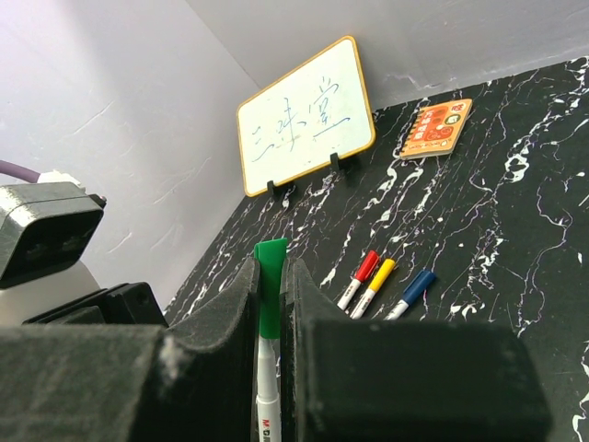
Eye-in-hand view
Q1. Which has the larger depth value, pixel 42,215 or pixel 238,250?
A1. pixel 238,250

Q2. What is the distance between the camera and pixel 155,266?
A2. 74.2 centimetres

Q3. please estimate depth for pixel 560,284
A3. 29.2 centimetres

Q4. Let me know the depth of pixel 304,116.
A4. 66.3 centimetres

